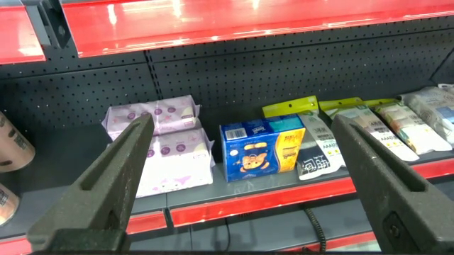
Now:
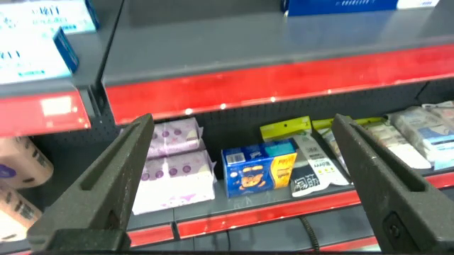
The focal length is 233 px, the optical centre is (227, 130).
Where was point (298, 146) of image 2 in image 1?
[305, 126]
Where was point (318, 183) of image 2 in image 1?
[328, 165]
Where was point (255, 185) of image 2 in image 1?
[258, 167]
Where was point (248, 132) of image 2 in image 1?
[249, 113]
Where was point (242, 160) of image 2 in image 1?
[244, 135]
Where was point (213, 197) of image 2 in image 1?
[210, 182]
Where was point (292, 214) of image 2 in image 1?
[299, 200]
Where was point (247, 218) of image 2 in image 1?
[249, 204]
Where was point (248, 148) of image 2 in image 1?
[250, 123]
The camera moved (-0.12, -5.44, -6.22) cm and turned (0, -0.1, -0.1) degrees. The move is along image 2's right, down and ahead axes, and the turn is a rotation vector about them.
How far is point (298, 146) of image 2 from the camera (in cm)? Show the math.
In image 1: (305, 126)
Lens distortion: small
Without the rotation = (305, 126) rotated by (0, 0.1, 0.1) degrees = (305, 126)
Shift in y = 126 - 146 = -20 px
Pixels from centre = 126 - 130 = -4 px
Depth = (focal length × move down - pixels from centre × move ahead) / shift = (233 × (-5.44) - (-4) × (-6.22)) / (-20) = (-1267.52 - 24.88) / (-20) = -1292.4 / (-20) = 64.6 cm
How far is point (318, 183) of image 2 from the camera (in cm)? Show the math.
In image 1: (328, 165)
Lens distortion: small
Without the rotation = (328, 165) rotated by (0, 0.1, 0.1) degrees = (328, 165)
Shift in y = 165 - 183 = -18 px
Pixels from centre = 165 - 130 = 35 px
Depth = (focal length × move down - pixels from centre × move ahead) / shift = (233 × (-5.44) - 35 × (-6.22)) / (-18) = (-1267.52 - (-217.7)) / (-18) = -1049.82 / (-18) = 58.3 cm
